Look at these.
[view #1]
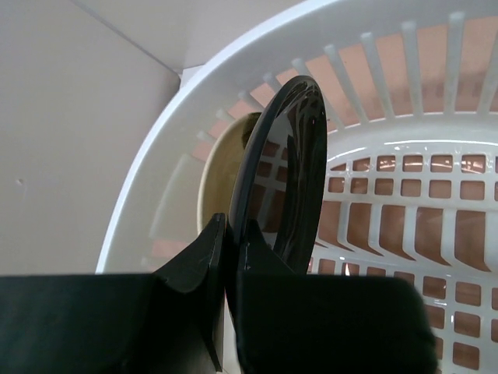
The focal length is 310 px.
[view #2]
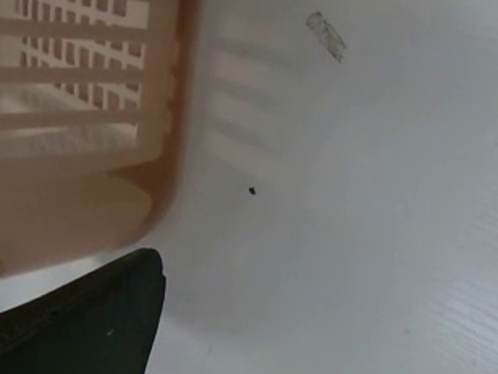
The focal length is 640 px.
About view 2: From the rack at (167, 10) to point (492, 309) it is 23.5cm.
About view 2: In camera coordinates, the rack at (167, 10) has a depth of 36.0cm.
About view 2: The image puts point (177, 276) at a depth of 41.9cm.
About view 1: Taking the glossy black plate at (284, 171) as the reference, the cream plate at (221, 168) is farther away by 3.7cm.
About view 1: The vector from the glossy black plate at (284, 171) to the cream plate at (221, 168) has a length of 5.3cm.
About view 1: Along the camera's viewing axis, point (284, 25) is 17.6cm out.
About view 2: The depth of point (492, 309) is 23.9cm.
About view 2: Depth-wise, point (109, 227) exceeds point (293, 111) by 6.8cm.
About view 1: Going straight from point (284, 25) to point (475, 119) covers 16.7cm.
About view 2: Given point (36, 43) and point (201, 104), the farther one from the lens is point (201, 104).
